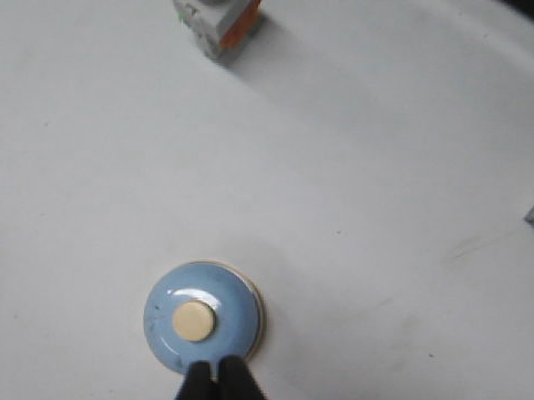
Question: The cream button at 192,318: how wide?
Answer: 1.9 centimetres

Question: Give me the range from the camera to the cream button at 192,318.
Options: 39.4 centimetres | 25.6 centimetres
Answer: 25.6 centimetres

